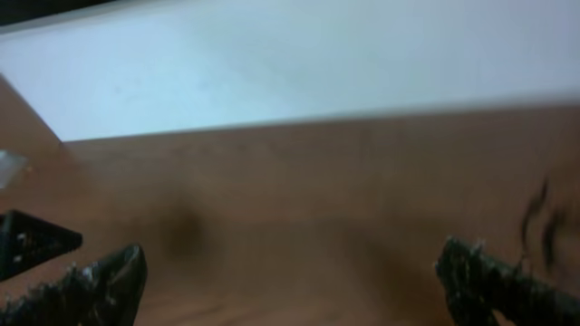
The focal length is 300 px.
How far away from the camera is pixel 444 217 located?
1.750ft

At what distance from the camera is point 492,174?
579mm

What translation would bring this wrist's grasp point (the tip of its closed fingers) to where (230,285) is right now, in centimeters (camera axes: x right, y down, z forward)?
(-10.1, 18.7, 43.0)

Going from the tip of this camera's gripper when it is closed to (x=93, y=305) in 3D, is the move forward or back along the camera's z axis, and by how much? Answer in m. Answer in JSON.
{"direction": "back", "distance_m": 0.024}

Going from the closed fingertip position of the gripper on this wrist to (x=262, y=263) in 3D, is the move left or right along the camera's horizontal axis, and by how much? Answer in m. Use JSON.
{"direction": "left", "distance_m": 0.046}

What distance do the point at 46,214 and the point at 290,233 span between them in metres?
0.685

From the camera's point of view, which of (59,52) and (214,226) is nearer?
(214,226)

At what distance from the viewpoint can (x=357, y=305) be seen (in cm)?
45.6

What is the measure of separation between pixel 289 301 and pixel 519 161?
531 millimetres

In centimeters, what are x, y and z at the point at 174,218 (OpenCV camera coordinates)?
(-25.9, 13.1, 67.3)

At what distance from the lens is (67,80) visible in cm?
88.4

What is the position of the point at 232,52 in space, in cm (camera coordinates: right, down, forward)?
(-14.0, -27.8, 74.9)

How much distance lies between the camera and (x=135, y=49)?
783mm

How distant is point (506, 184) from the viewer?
1.828 ft

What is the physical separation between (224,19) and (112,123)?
55.1 cm

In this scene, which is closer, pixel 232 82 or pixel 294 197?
pixel 294 197

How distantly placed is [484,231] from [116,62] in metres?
0.962

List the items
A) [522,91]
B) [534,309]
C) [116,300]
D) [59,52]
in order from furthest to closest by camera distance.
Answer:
[59,52] → [522,91] → [116,300] → [534,309]

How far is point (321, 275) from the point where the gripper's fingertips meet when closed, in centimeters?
44.3

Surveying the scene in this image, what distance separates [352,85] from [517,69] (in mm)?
376

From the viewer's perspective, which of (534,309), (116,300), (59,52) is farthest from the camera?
(59,52)

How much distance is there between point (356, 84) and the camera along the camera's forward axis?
0.757m

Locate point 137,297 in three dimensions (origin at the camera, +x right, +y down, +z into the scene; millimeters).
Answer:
(-46, 41, 88)

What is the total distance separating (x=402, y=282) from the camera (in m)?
0.466

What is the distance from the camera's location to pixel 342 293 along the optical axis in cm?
47.4

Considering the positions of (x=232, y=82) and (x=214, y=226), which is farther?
(x=232, y=82)

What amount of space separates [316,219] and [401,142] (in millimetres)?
290
